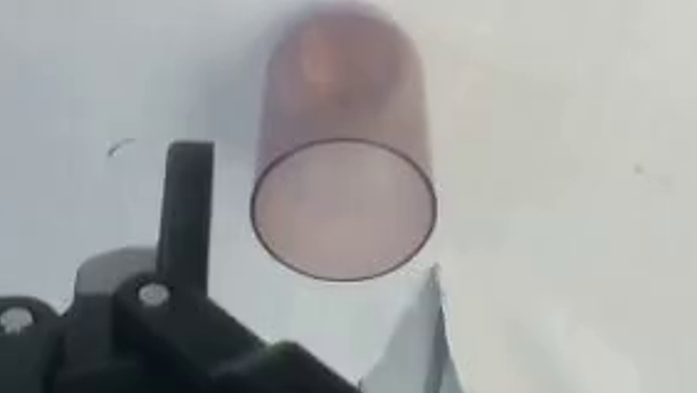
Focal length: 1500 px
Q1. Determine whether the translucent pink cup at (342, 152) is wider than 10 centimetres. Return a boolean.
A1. False

